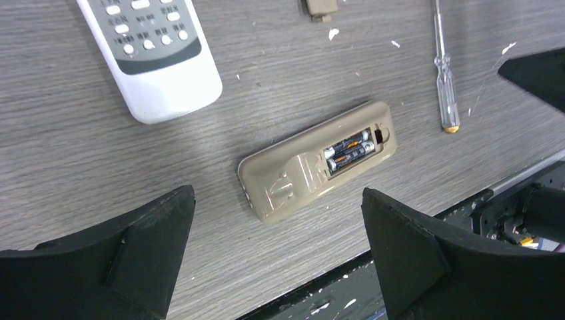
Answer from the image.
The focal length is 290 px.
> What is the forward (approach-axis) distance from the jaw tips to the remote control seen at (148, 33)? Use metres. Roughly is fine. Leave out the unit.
0.07
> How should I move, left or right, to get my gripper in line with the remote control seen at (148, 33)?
left
